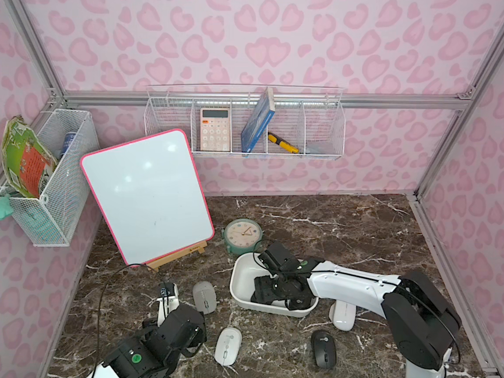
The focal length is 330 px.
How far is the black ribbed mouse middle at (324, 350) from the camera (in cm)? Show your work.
Opposite edges: (324, 330), (324, 369)
Real size ≈ 9.8 cm
Apparent size = 369 - 330 = 39 px
Depth = focal length * real size / apparent size = 330 * 9.8 / 39 = 82.9 cm
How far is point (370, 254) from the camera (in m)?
1.057
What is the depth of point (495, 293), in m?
0.922
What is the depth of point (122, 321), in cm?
92.6
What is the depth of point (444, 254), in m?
1.111
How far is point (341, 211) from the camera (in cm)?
118.6
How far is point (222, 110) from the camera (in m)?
0.962
